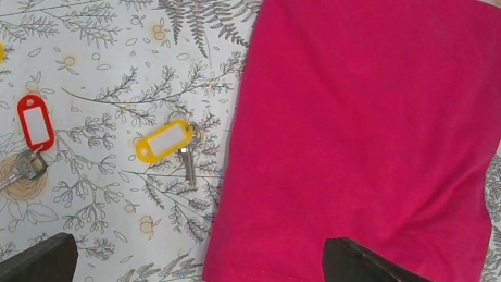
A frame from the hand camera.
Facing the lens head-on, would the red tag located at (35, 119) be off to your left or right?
right
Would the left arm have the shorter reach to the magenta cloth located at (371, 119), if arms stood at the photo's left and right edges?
no
